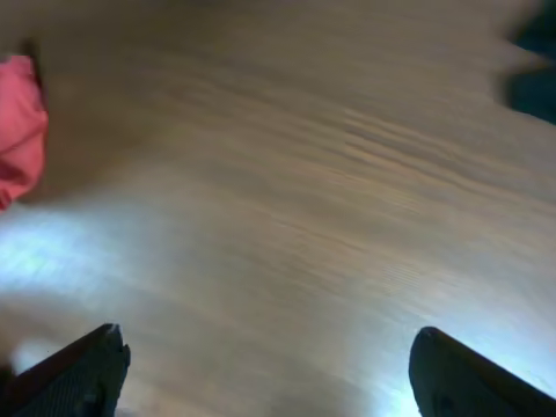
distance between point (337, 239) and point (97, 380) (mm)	248
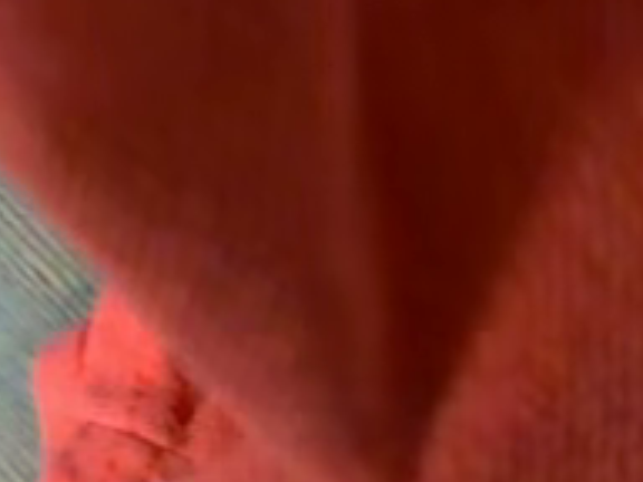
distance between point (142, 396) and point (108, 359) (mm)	8
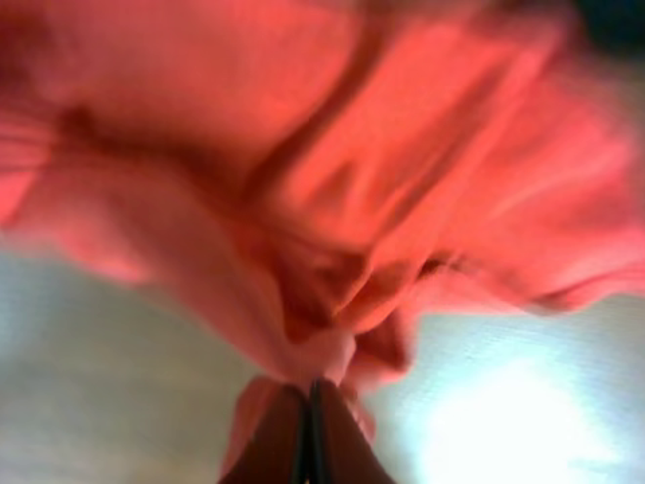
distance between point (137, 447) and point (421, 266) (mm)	214
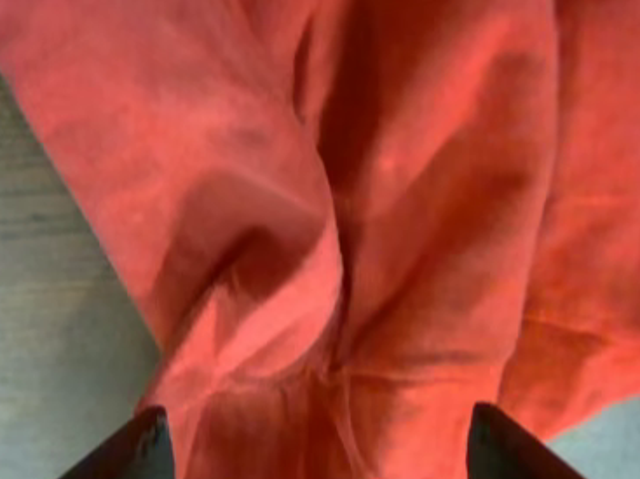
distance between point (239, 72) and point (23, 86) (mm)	48
